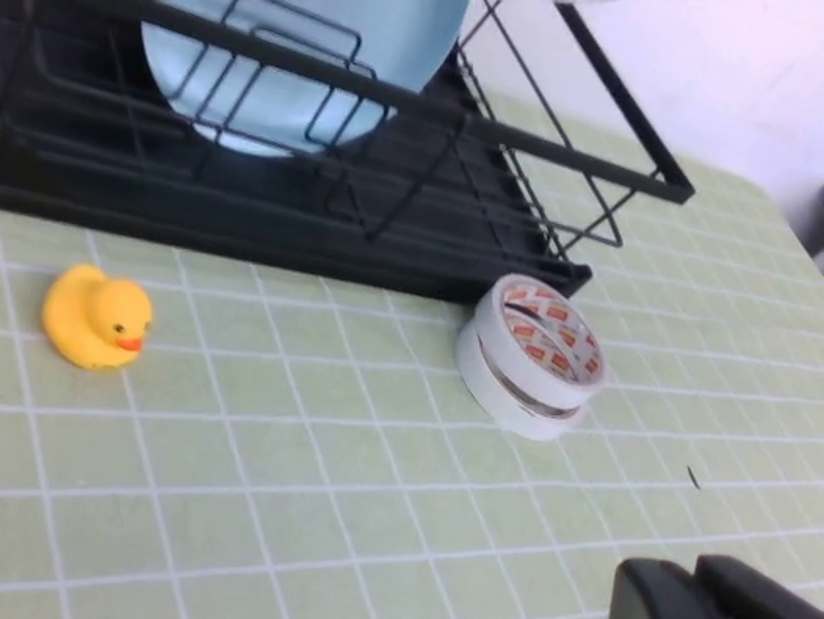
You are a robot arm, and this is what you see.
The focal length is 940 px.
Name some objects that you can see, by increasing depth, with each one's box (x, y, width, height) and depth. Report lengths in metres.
yellow rubber duck: [42, 265, 112, 105], 0.415 m
light blue plate: [143, 0, 324, 157], 0.565 m
white tape roll: [456, 321, 131, 121], 0.571 m
white tape roll: [473, 274, 133, 135], 0.636 m

